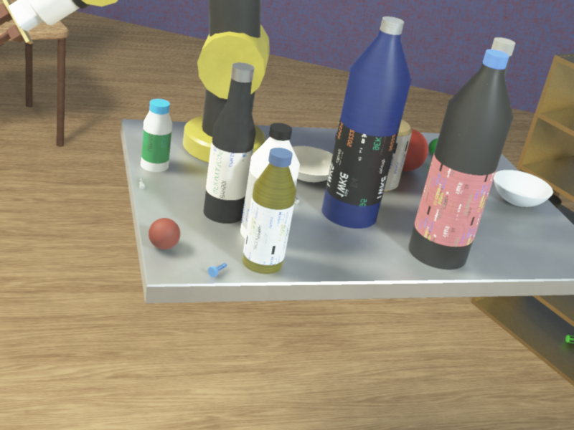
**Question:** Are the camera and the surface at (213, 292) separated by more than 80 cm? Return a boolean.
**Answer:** true

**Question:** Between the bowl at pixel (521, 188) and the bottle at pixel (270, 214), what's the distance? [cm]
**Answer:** 59

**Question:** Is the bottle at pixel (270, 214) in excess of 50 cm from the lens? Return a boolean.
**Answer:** true

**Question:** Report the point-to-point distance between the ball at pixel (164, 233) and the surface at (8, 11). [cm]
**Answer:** 51

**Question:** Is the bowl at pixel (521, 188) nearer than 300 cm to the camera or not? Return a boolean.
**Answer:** true

